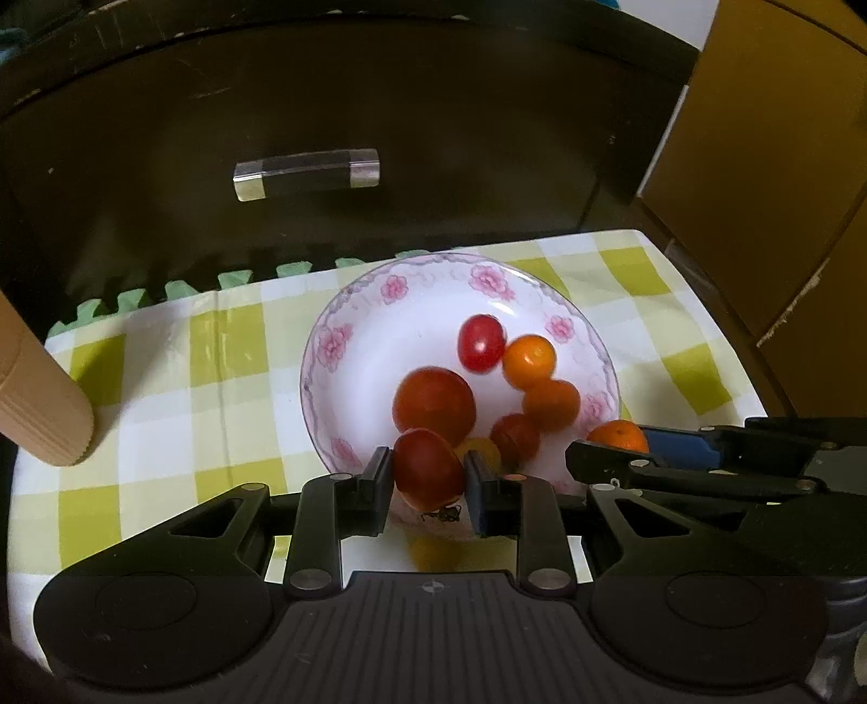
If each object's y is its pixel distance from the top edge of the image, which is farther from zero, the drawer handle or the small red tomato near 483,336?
the small red tomato

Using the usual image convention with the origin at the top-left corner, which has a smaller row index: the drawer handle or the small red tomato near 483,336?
the drawer handle

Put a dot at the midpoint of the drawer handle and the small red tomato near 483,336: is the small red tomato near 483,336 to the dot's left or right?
right

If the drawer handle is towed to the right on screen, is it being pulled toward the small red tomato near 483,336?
yes

